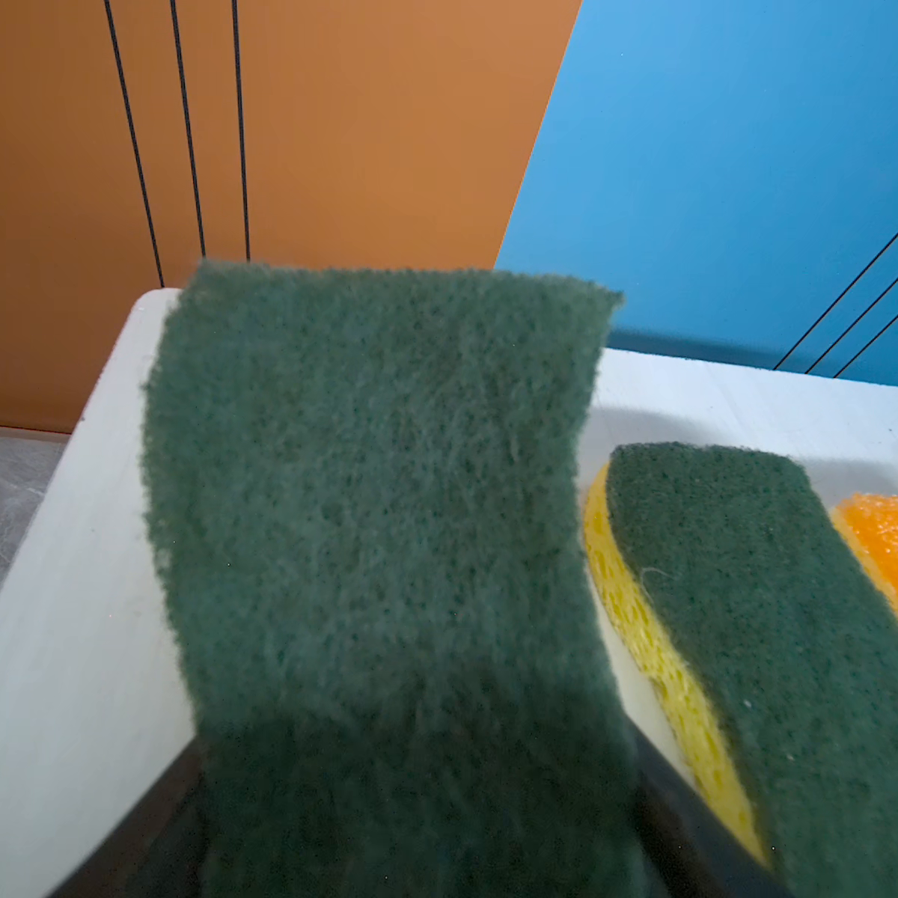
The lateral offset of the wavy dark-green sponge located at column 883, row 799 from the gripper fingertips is 3.6in to the right.
